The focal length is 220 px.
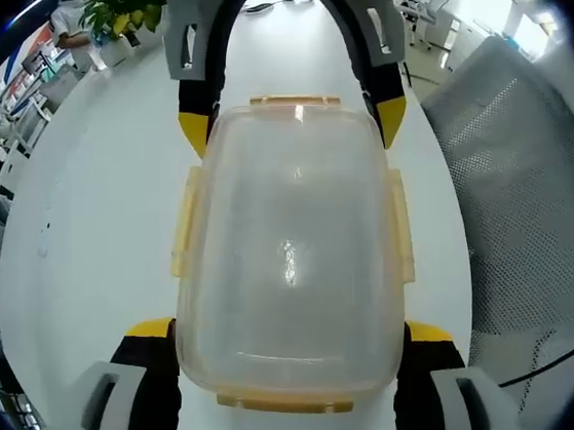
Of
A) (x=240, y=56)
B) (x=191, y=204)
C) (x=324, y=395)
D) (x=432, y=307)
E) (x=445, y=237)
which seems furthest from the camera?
(x=240, y=56)

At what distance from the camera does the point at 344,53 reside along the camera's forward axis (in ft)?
0.96

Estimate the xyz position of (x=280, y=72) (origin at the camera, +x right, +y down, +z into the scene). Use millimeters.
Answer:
(-10, -208, 268)

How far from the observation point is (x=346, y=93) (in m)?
0.24

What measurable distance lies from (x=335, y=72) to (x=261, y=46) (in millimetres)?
165

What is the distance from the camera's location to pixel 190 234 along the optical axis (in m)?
0.10

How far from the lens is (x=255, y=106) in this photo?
0.421 feet

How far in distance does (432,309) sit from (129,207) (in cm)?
31.9

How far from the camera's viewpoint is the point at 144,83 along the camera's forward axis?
31.0cm

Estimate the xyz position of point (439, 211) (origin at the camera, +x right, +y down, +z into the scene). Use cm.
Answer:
(15.2, -0.4, 17.7)

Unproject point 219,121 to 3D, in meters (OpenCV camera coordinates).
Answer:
(-0.044, -0.061, 0.128)

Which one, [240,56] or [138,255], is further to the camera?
[240,56]

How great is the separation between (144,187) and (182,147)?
0.06 m

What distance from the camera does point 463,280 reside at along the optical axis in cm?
15.0

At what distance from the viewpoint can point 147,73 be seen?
330 millimetres

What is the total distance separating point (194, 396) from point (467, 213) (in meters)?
0.35

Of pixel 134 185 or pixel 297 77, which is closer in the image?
pixel 134 185

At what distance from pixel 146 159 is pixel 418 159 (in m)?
0.32

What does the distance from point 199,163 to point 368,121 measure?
0.17 m

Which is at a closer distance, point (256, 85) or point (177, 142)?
point (177, 142)

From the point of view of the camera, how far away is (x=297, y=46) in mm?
306

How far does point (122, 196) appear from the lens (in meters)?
0.20

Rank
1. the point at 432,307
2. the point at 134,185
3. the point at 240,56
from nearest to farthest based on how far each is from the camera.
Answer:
1. the point at 432,307
2. the point at 134,185
3. the point at 240,56
